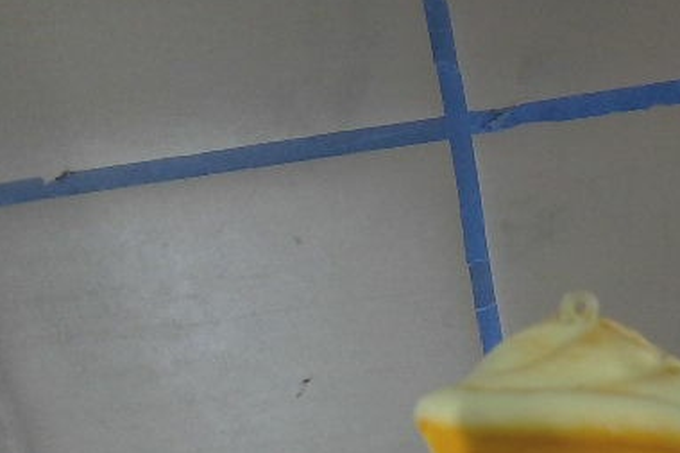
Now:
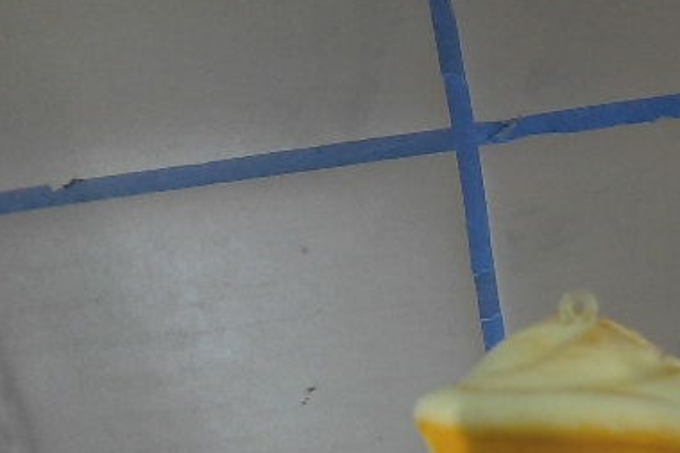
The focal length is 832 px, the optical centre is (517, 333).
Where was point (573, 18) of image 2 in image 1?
[566, 5]
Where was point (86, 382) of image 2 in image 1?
[81, 375]
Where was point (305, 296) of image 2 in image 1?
[299, 287]
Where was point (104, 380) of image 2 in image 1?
[99, 373]
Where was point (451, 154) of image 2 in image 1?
[445, 144]
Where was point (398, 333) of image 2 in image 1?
[393, 324]
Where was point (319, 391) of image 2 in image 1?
[314, 382]
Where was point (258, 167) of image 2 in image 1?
[251, 157]
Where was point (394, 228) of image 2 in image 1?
[388, 218]
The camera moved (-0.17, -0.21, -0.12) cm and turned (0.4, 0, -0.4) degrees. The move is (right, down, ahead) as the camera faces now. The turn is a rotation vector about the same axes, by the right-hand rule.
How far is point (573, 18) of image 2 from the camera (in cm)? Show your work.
In image 1: (566, 5)
Lens distortion: small
Without the rotation = (566, 5) rotated by (-0.4, 0, 0.4) degrees = (568, 12)
Disparity in y = 12 − 18 = -6 px, too small to triangulate
Depth by eye ≈ 34.7 cm
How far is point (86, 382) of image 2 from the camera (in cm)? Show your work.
In image 1: (81, 375)
Lens distortion: small
Without the rotation = (81, 375) rotated by (-0.4, 0, 0.4) degrees = (81, 378)
Disparity in x = 81 − 86 = -5 px, too small to triangulate
Depth by eye ≈ 40.9 cm
